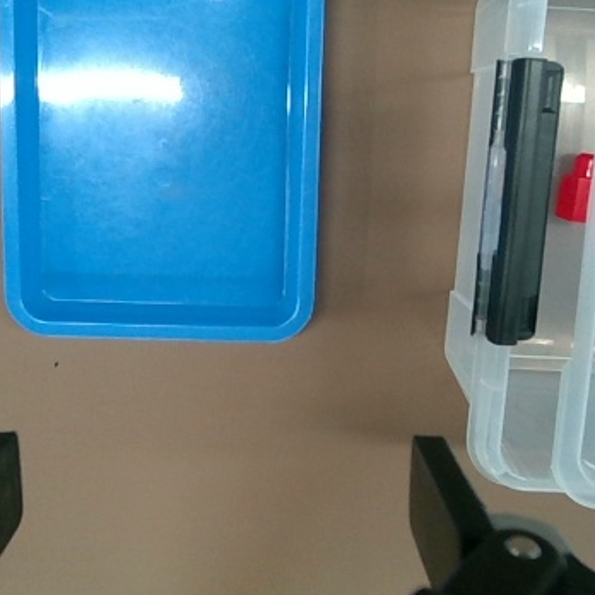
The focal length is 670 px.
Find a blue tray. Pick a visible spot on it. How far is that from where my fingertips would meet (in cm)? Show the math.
Where the fingertips would meet: at (215, 475), depth ≈ 16.4 cm
Blue tray: at (161, 55), depth ≈ 56.4 cm
Ahead = object depth − fingertip depth = 56.4 − 16.4 = 40.0 cm
Right of the fingertips ≈ -7.1 cm
Down from the fingertips ≈ -20.6 cm
Total distance = √(ahead² + right² + down²) = √(40.0² + (-7.1)² + (-20.6)²) = 45.5 cm
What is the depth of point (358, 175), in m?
0.58
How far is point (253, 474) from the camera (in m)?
0.62
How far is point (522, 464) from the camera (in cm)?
44.8
